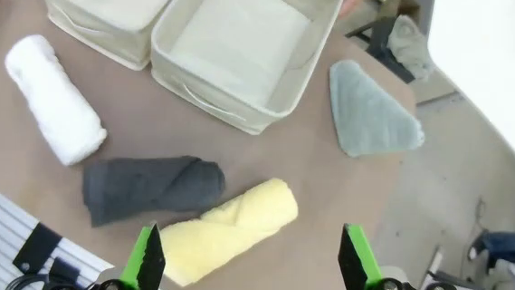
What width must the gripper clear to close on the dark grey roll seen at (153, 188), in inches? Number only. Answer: 3.0
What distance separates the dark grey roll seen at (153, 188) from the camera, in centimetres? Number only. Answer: 44.4
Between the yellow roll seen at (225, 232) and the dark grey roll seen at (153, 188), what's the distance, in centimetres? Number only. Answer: 12.0
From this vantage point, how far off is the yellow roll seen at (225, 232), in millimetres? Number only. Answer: 458
